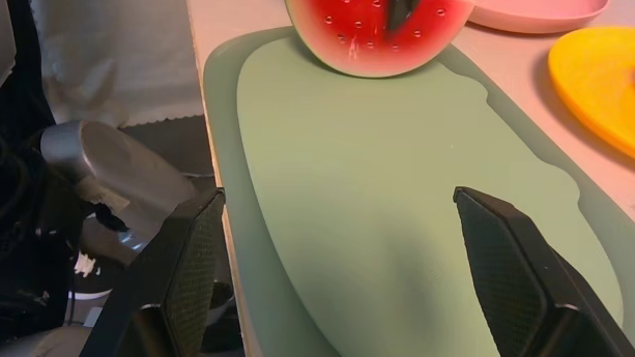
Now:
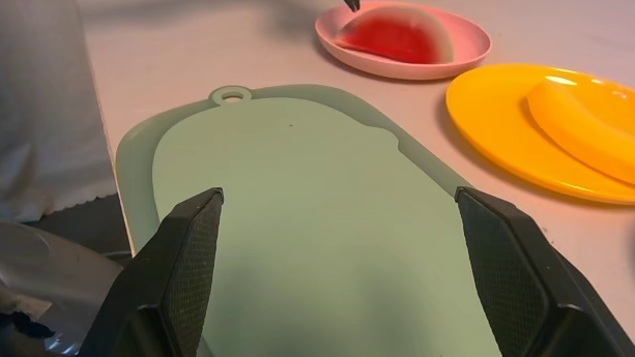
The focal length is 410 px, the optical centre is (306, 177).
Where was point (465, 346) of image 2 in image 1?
hidden
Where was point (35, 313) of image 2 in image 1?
[116, 207]
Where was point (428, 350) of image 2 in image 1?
hidden
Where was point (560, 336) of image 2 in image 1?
on the gripper
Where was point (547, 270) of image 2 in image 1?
on the gripper
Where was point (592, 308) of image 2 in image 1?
on the gripper
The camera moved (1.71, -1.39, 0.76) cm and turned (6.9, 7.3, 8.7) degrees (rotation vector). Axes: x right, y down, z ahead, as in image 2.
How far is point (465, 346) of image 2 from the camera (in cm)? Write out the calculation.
Match in image 1: hidden, so can't triangulate
Estimated depth ≈ 19.2 cm
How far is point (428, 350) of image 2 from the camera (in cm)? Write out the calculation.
Match in image 1: hidden, so can't triangulate
Estimated depth ≈ 19.0 cm
